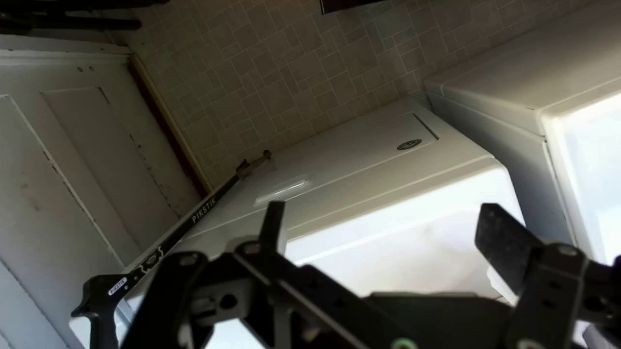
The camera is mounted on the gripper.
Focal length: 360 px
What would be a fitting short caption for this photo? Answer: Grabber stick beside white appliances
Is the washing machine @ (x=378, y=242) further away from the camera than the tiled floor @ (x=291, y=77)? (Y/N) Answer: N
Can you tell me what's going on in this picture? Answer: A black gripper is seen close up in a dim room, facing white appliances, with a black grabber stick leaning nearby and a tile-patterned surface and a white panelled door behind.
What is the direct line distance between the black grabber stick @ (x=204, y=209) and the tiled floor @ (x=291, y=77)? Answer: 70.5 centimeters
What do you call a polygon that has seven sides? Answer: A heptagon
